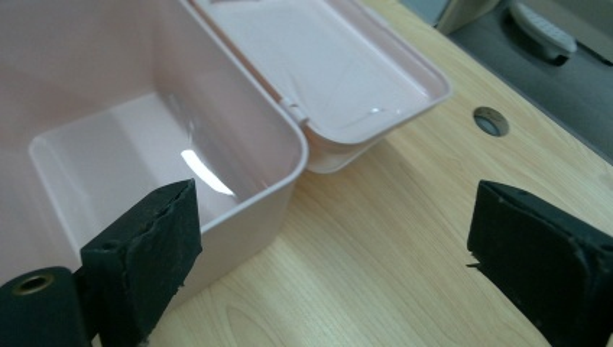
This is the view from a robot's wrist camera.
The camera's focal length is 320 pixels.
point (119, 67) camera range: 29.0cm
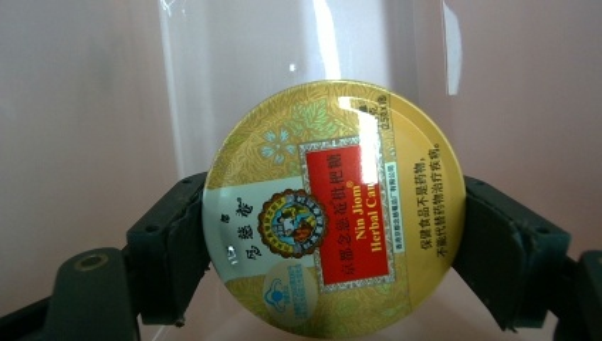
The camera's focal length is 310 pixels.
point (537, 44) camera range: 18.7cm
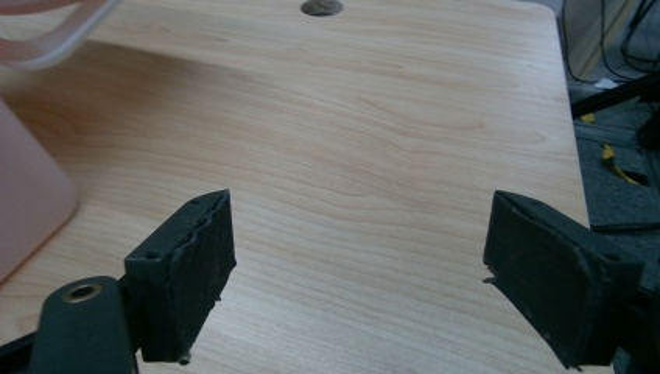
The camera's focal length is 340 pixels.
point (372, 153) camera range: 23.5cm
